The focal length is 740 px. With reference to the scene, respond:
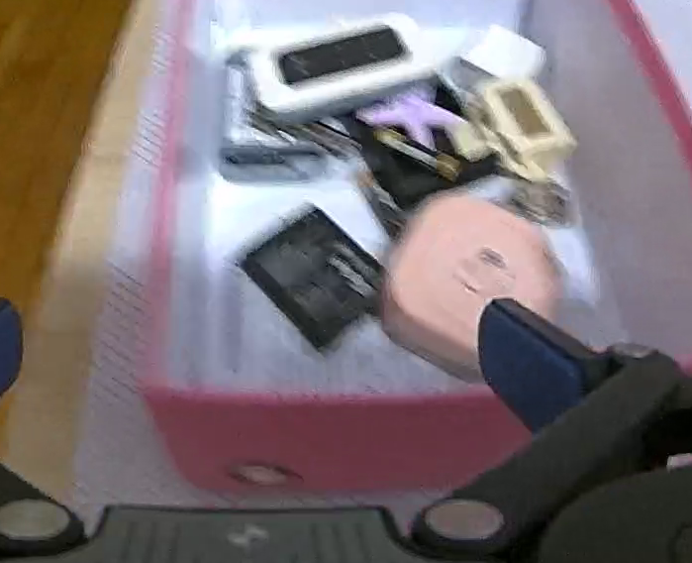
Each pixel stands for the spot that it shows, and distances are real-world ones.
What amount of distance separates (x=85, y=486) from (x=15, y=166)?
43.79 inches

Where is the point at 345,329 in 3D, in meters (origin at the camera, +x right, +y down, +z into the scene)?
(0.000, 0.021, 0.334)

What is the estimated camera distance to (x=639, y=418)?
0.280ft

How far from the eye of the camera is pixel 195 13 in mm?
320

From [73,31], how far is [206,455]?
1.43 m

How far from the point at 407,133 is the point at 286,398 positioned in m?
0.20

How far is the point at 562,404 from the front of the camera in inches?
4.46

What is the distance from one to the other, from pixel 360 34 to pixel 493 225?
0.14 meters

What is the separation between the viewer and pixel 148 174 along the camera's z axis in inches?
15.01

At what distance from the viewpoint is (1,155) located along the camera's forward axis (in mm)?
1266

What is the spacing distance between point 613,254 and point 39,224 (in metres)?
1.07

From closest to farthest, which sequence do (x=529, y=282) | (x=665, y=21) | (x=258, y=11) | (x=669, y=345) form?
1. (x=669, y=345)
2. (x=529, y=282)
3. (x=258, y=11)
4. (x=665, y=21)

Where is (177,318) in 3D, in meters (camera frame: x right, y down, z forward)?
(-0.058, 0.014, 0.259)

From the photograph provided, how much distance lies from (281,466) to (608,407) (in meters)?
0.19

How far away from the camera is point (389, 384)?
0.33 m

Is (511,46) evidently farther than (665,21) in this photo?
No

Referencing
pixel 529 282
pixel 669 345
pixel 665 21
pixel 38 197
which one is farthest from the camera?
pixel 38 197

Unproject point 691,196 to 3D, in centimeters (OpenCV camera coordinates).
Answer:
(13.7, -2.7, 27.2)

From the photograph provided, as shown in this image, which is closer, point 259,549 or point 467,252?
point 259,549

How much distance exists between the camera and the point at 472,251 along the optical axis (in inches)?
12.84

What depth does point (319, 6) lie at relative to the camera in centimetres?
42.7

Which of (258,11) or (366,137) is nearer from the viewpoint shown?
(366,137)

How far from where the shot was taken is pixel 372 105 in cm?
38.1
